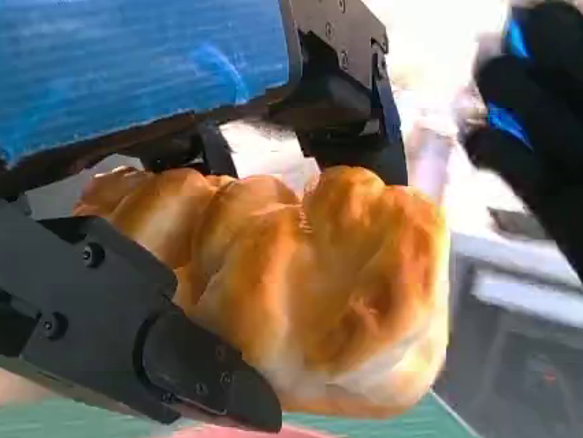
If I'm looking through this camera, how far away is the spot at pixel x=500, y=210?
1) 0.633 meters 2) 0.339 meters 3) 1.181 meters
3
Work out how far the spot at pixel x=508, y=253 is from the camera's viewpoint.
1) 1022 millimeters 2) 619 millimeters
1
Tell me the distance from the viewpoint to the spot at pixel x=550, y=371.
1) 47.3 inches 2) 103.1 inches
1
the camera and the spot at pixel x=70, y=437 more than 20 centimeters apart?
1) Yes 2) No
1
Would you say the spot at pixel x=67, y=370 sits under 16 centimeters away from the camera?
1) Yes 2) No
1
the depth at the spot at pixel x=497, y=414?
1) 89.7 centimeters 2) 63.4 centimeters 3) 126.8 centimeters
3
